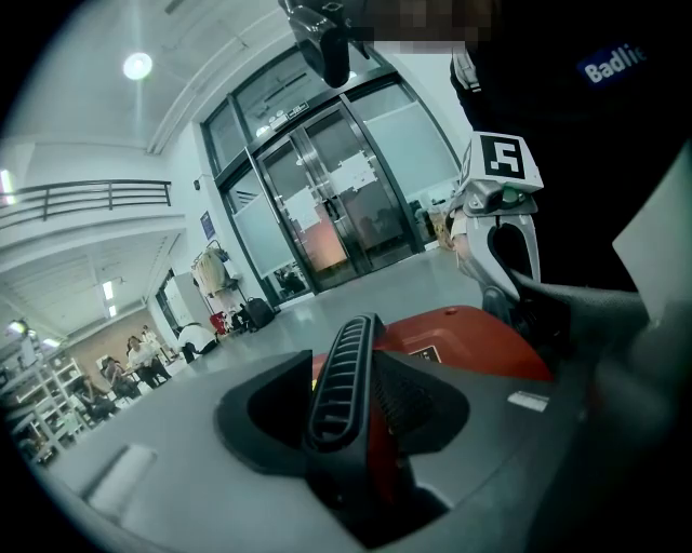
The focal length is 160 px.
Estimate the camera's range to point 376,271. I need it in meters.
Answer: ~2.294 meters
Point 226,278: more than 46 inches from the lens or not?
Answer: yes
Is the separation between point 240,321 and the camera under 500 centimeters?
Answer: yes
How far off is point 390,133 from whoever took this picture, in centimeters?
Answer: ~176.5 centimeters
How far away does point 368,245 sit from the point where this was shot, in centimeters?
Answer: ~227.4 centimeters
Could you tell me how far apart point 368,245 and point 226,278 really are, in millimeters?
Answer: ~2165 millimeters
